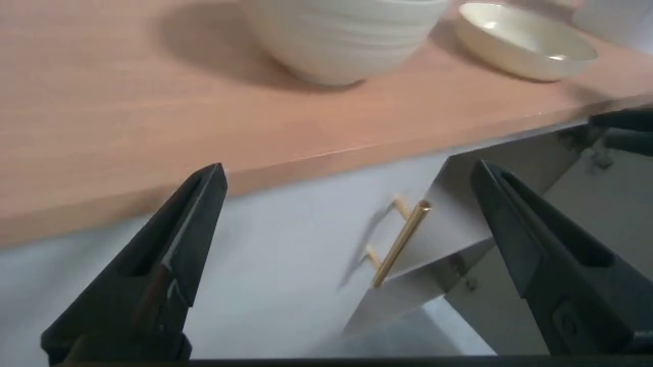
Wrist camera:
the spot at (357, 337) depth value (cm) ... 91.6
